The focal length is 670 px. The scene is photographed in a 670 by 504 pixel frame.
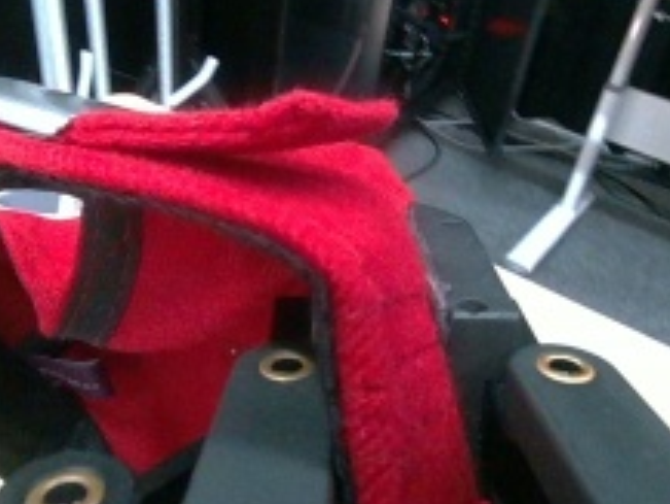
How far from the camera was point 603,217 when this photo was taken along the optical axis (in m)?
1.912

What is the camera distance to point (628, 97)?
1.670 metres

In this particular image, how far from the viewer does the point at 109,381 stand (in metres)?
0.150

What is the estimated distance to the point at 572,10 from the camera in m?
2.045

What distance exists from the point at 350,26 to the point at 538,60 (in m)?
0.766

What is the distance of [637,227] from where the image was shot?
1.895 meters

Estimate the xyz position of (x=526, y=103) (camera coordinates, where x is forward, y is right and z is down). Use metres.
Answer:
(2.268, 0.646, -0.503)

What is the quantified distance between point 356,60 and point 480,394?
69.77 inches

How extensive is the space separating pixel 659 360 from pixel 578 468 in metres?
0.575

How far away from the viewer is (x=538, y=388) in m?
0.071

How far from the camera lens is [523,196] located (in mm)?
1954

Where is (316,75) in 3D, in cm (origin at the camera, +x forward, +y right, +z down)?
(185.8, -5.2, -49.2)

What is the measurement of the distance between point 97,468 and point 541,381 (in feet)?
0.147

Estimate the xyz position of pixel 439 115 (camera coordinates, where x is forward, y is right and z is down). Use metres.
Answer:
(2.302, 0.359, -0.468)

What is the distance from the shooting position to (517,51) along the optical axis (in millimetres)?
1697

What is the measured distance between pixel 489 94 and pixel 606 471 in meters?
1.983

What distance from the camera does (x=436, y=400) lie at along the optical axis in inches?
3.00

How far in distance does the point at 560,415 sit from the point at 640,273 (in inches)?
71.53
